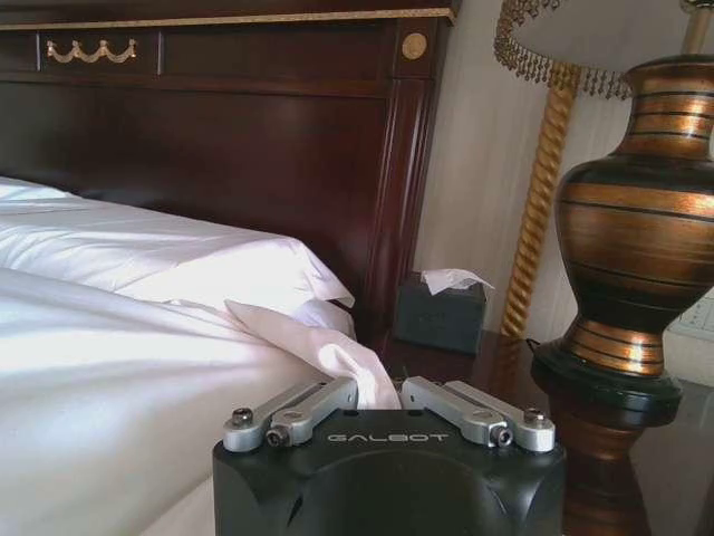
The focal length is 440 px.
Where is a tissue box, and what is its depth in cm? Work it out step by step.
Location: (444, 321)
Endpoints: (398, 306), (482, 320)
Span in the image = √((482 - 398)² + (320 - 306)²) = 85 px
Physical span ≈ 11.3 cm
Distance = focal length × physical span / span in the image = 440 × 11.3 / 85 = 58.5 cm
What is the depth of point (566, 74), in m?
0.69
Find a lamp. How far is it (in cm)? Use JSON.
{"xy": [636, 209], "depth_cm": 44.7}
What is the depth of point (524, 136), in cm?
76.4
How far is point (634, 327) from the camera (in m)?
0.49
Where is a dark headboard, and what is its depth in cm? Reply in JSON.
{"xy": [276, 116], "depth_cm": 90.8}
